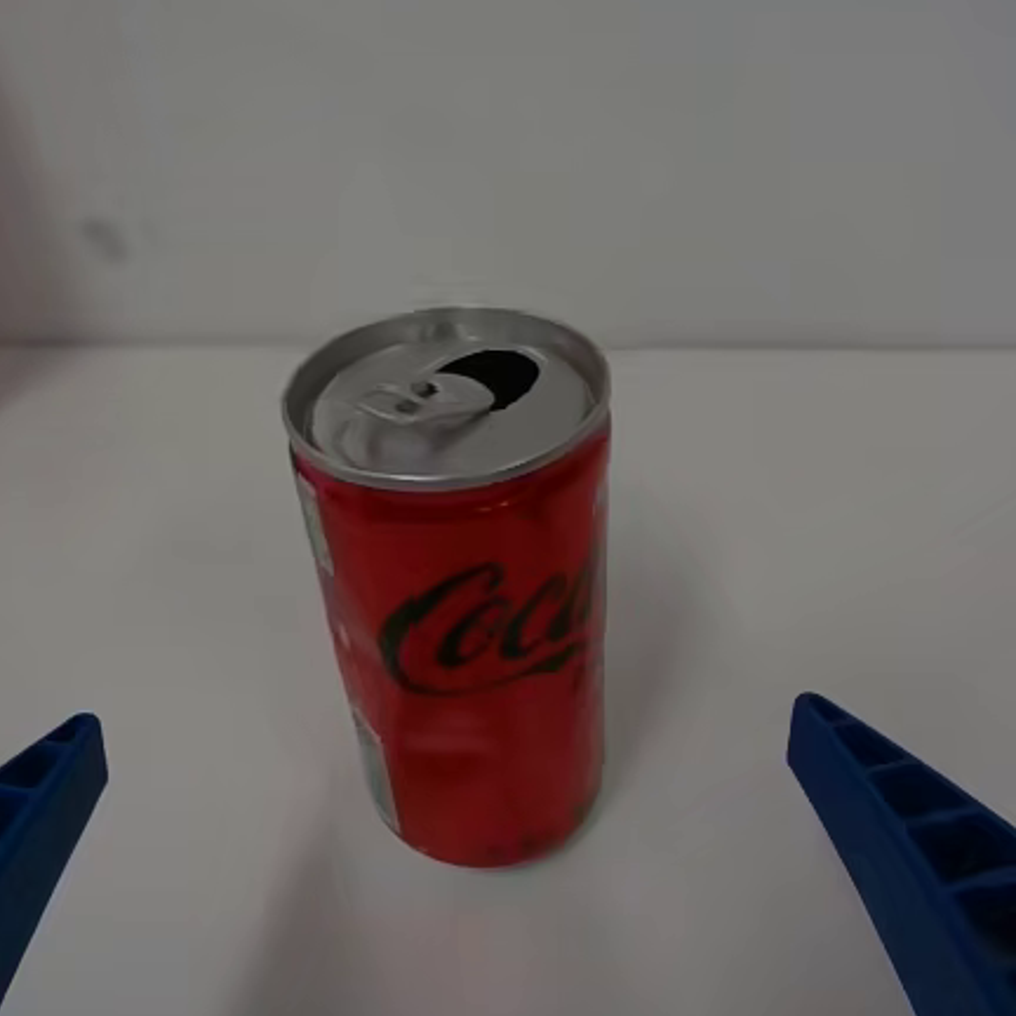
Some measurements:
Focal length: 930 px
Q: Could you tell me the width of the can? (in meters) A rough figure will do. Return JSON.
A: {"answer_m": 0.05}
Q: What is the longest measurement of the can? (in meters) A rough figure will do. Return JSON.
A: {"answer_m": 0.11}
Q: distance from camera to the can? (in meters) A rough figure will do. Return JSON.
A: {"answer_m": 0.15}
